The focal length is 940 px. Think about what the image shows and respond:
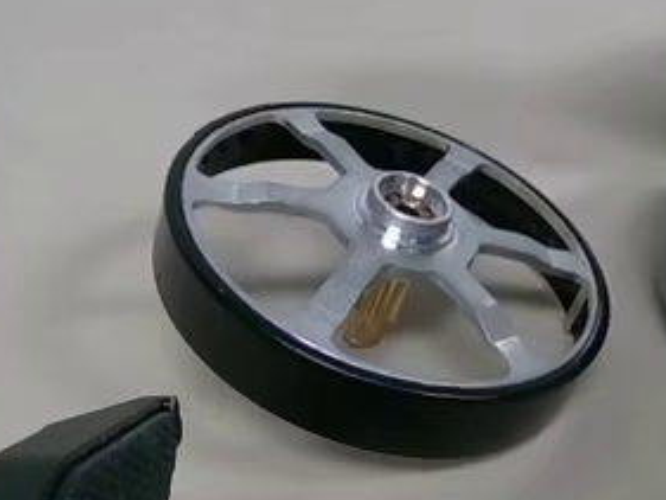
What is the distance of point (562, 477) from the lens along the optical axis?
152mm

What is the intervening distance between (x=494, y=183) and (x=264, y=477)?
3.26 inches

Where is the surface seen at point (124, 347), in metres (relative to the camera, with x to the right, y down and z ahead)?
(-0.040, 0.020, 0.183)

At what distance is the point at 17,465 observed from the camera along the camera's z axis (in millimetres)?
77

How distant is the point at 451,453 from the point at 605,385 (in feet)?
0.123

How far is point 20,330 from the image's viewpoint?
7.44 inches

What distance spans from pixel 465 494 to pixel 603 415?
3.2cm

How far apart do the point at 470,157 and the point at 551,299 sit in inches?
1.42

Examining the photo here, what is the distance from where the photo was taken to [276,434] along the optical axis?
0.534 ft

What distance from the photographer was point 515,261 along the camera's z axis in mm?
193

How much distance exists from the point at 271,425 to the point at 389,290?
0.114 ft

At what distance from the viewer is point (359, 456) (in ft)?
0.519

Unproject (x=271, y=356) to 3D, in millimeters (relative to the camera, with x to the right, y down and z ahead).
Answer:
(-9, 17, 143)

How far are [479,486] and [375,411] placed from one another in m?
0.024

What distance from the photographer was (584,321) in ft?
0.565

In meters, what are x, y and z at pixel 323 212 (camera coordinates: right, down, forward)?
(-0.002, -0.006, 0.167)

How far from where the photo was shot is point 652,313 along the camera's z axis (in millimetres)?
187

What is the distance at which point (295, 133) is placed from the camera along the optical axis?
19.0cm
